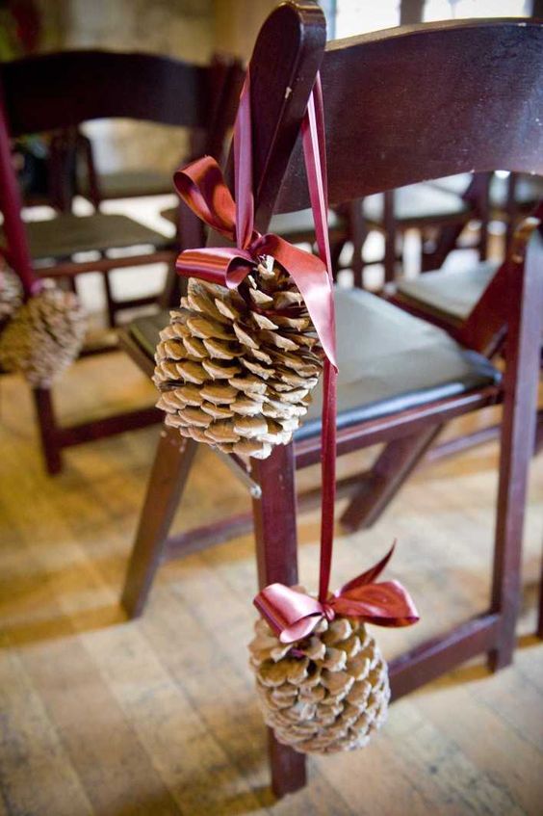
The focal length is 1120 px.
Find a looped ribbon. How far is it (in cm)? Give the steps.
Pixel: (321, 310)
Edge pixels: (247, 71), (348, 615)
Span in the image = √((348 - 247)² + (615 - 71)²) = 553 px
True span ≈ 40.2 cm
Distance = focal length · true span / span in the image = 1120 · 40.2 / 553 = 81.4 cm
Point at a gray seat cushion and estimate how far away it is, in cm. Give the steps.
Pixel: (378, 361)
Edge pixels: (133, 335), (497, 373)
Span in the image = √((497 - 133)² + (373 - 335)²) = 366 px
True span ≈ 36.0 cm
Distance = focal length · true span / span in the image = 1120 · 36.0 / 366 = 110.2 cm
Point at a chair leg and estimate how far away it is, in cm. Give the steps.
Pixel: (278, 571)
Edge pixels: (275, 450), (284, 794)
Span in the image = √((284 - 275)² + (794 - 450)²) = 344 px
True span ≈ 30.0 cm
Distance = focal length · true span / span in the image = 1120 · 30.0 / 344 = 97.7 cm
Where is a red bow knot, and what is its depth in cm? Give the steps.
Pixel: (245, 237)
Edge pixels: (196, 159), (335, 367)
Span in the image = √((335 - 196)² + (367 - 159)²) = 250 px
True span ≈ 17.7 cm
Distance = focal length · true span / span in the image = 1120 · 17.7 / 250 = 79.3 cm
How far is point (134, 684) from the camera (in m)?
1.225
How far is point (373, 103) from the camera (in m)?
0.829
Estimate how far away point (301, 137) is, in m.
0.789
